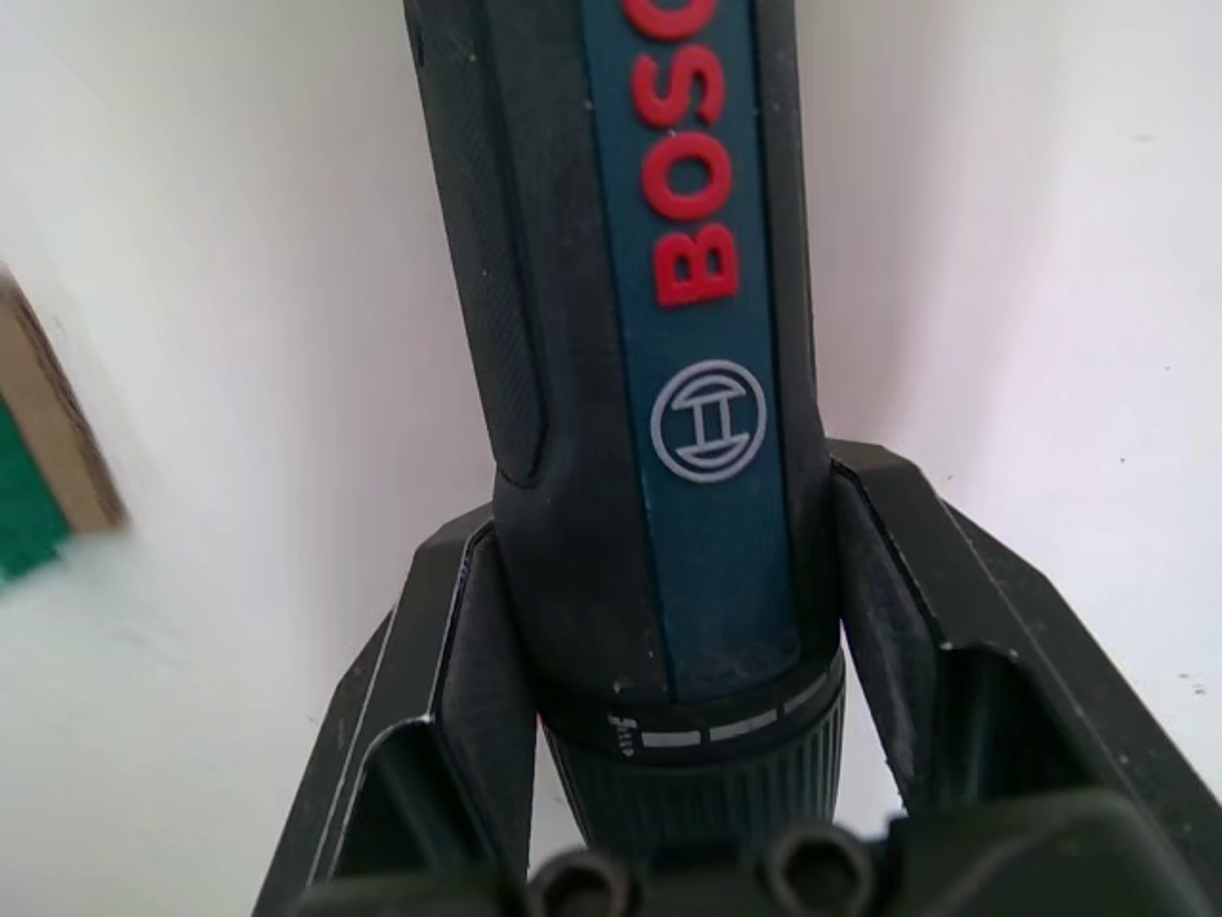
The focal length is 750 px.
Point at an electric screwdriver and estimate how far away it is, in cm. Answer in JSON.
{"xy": [617, 138], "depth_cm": 6.1}
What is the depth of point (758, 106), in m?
0.064
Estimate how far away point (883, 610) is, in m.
0.071
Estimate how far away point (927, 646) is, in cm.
6.1
